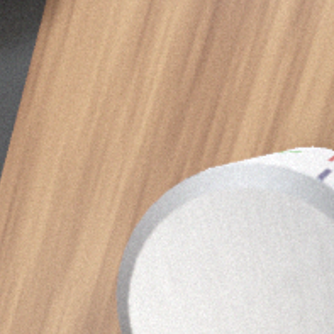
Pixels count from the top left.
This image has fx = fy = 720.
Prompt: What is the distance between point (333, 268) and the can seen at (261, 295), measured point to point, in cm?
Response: 1.4 cm

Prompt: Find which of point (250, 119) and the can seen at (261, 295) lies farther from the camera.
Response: point (250, 119)

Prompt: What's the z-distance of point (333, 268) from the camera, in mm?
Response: 123 mm

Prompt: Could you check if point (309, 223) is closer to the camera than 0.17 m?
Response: yes

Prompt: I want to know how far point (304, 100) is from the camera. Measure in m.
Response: 0.255 m

